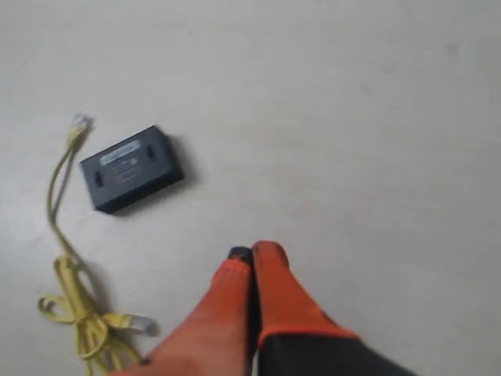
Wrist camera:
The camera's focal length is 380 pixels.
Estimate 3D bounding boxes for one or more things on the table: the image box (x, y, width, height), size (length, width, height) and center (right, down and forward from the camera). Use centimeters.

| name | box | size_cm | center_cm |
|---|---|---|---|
| black rectangular box | [81, 125, 103, 88] | [8.5, 5.4, 2.4] | [-10.6, -1.5, 35.7] |

